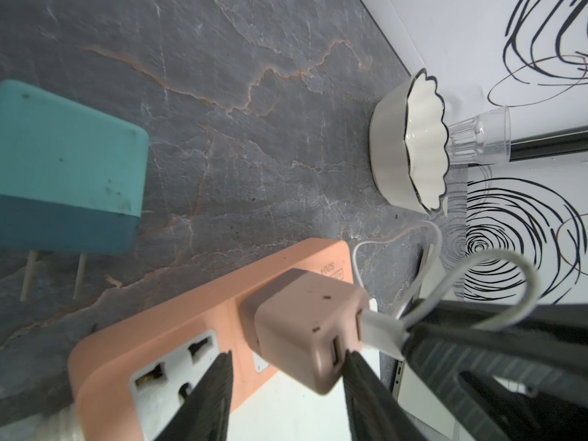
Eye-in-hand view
In this photo, of the spot at pixel (280,181) and the pink charger cube at (310,324), the more distant one is the spot at pixel (280,181).
In this photo, of the orange power strip at (165,324) and the loose teal plug adapter at (58,153), the more distant one is the orange power strip.
In this photo, of the spot at pixel (14,223) and the spot at pixel (332,28), the more distant one is the spot at pixel (332,28).
In this photo, of the spot at pixel (247,301) and the spot at pixel (32,229), the more distant one is the spot at pixel (247,301).
Measured from the camera, the spot at pixel (531,361) is 71 mm away.
The Euclidean distance from the loose teal plug adapter at (58,153) to the pink charger cube at (310,324) measures 97 mm.
In camera coordinates, the spot at pixel (88,188) has a depth of 78 mm.
